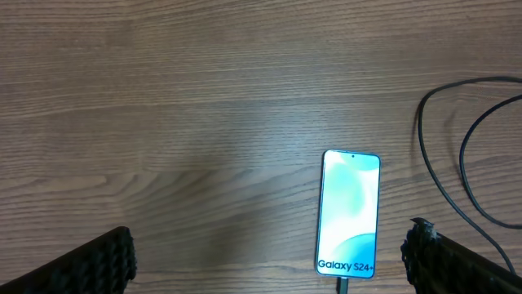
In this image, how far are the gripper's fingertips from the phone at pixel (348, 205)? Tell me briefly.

Something like 274 mm.

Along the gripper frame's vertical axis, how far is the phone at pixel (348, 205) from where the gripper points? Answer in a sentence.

The gripper should go 145 mm down.

